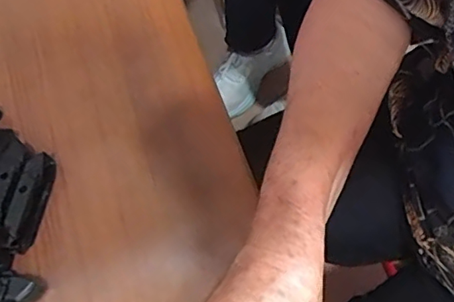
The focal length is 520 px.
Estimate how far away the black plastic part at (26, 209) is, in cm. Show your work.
Endpoints: (45, 152), (11, 250)
True span: about 7.1 cm
Apparent span = sqrt((45 - 11)^2 + (250 - 152)^2) = 104 px
Depth = focal length * true span / apparent span = 520 * 7.1 / 104 = 35.5 cm
